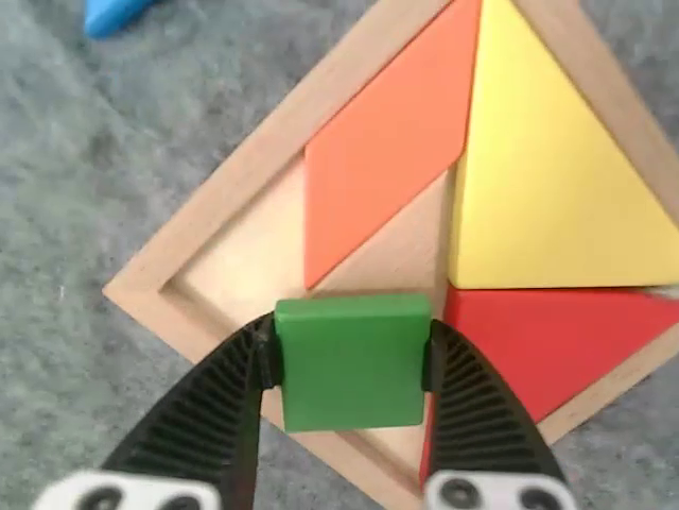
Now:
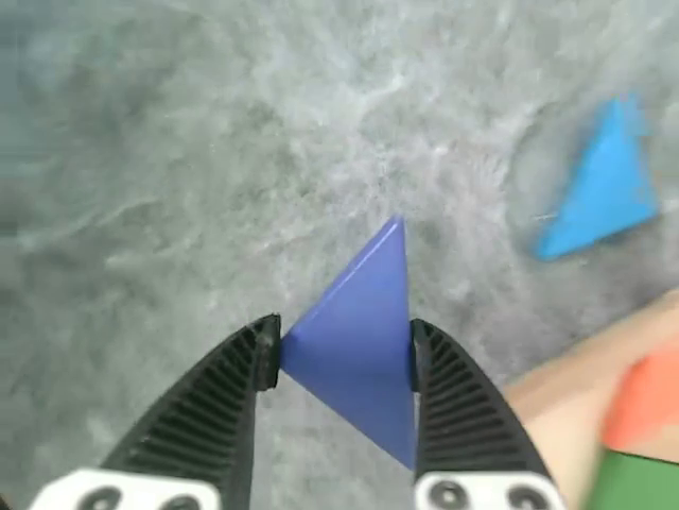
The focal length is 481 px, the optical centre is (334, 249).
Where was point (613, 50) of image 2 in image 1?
out of view
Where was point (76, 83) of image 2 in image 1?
out of view
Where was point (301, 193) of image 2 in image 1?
out of view
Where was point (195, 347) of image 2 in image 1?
out of view
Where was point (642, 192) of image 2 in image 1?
out of view
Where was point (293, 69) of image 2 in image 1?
out of view
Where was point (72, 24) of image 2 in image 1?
out of view
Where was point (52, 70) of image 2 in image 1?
out of view
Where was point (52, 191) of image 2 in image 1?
out of view
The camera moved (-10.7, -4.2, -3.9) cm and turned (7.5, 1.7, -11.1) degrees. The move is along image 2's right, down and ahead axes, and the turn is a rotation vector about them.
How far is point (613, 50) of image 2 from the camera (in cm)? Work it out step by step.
In image 1: out of view, so can't triangulate
Estimated depth ~ 13.6 cm
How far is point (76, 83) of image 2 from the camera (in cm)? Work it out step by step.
In image 1: out of view, so can't triangulate
Estimated depth ~ 13.4 cm
